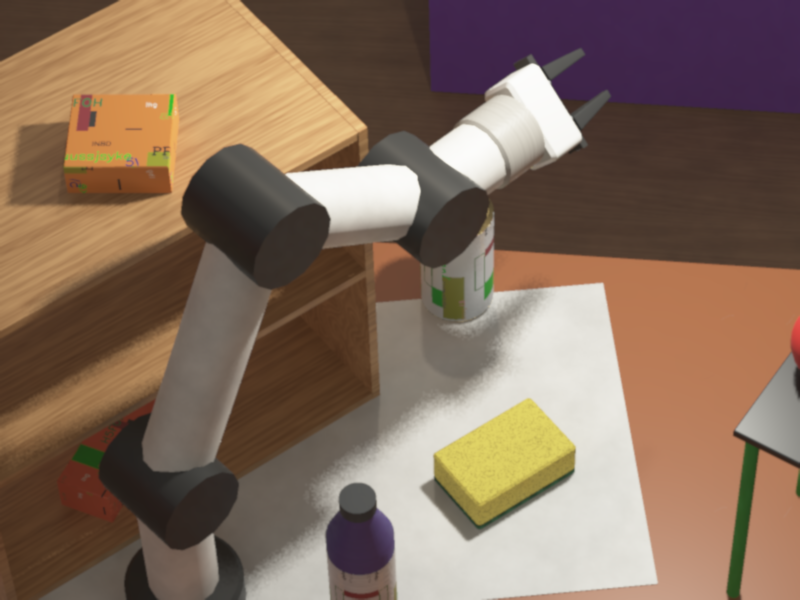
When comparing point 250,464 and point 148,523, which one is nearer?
point 148,523

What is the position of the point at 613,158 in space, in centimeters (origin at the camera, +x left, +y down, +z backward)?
(-28.8, -19.1, -363.3)

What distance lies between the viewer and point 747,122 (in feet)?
12.037

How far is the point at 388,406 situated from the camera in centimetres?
238.1

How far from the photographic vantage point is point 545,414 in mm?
2325

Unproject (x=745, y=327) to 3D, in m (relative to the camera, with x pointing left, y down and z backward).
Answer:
(-0.311, 0.025, -2.428)

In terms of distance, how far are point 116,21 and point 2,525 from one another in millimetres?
445

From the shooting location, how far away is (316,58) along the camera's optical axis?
3.765m

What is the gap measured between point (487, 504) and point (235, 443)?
0.235m

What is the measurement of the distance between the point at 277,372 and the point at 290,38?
146.0 cm

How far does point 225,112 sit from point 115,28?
0.134 metres

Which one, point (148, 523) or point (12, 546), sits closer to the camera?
point (148, 523)

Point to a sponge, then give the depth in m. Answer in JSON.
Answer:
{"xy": [504, 463], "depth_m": 2.292}

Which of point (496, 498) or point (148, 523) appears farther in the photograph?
point (496, 498)

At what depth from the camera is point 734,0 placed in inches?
138.62

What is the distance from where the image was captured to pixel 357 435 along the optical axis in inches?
92.98

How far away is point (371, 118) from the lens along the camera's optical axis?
12.107 feet

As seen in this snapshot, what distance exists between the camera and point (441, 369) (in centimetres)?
240.6
